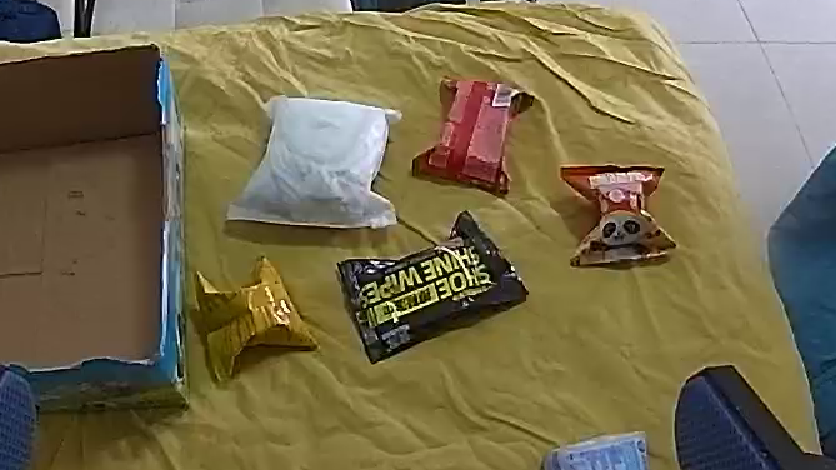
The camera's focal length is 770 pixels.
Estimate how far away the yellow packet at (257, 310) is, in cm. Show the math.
Physical size ≈ 7.1 cm
Endpoints: (199, 330), (291, 300)
Size in pixels = √((291 − 199)² + (330 − 300)²) = 97 px
Distance from the camera = focal length × physical size / size in pixels = 770 × 7.1 / 97 = 56.4 cm
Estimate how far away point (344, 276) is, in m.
0.58
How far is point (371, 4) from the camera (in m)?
1.61
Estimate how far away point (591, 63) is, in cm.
69.2
